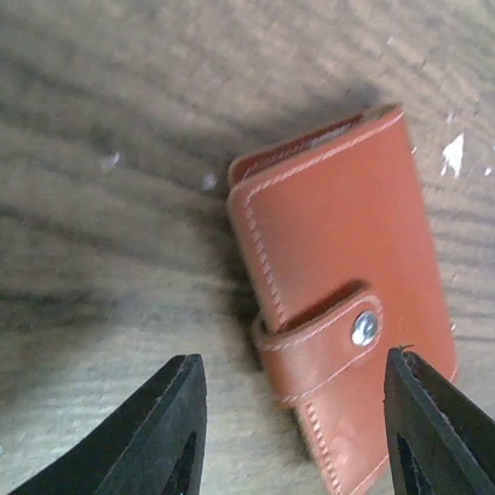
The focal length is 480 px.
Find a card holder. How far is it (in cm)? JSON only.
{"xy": [329, 222], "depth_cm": 12.8}
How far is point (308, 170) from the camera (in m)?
0.122
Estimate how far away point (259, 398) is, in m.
0.137
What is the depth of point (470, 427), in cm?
6.2
